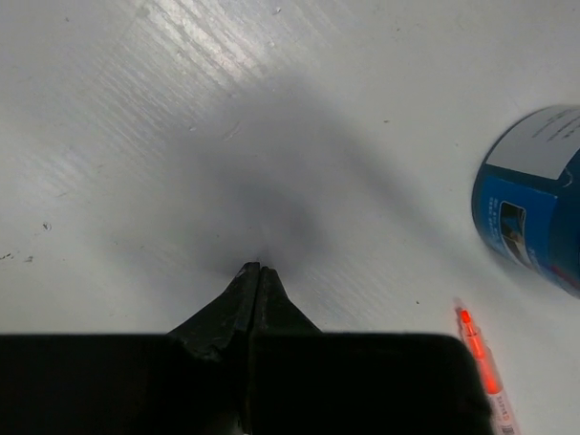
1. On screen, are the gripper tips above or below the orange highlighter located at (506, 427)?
above
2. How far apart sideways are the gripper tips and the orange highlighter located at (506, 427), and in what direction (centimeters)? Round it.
right by 12 cm
